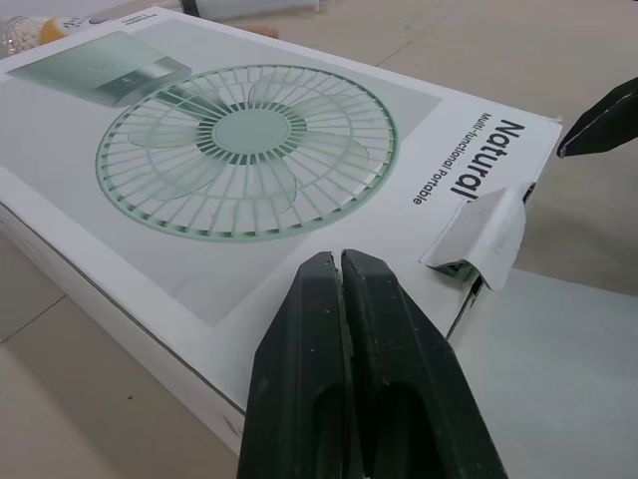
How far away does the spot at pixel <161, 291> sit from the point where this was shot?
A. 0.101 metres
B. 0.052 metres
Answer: A
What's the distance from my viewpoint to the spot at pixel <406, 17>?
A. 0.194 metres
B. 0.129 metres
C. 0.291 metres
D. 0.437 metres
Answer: D
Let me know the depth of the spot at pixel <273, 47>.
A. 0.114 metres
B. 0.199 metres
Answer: B
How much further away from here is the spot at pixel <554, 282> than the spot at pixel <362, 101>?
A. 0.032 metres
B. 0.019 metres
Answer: A
